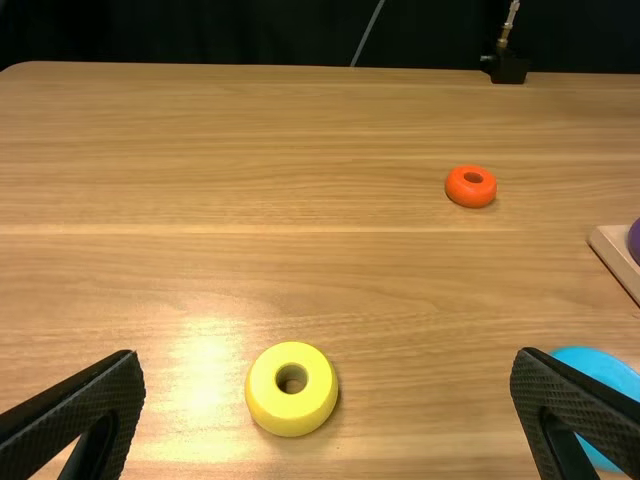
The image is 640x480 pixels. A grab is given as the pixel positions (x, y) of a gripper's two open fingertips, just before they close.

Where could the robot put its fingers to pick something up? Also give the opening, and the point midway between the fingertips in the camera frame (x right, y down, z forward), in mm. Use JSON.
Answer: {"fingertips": [[432, 182], [505, 203]], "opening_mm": 65, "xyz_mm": [129, -40, 346]}

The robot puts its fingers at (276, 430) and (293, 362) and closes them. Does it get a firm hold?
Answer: No

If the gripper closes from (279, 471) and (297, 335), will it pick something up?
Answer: Yes

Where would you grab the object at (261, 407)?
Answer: [[226, 400], [356, 390]]

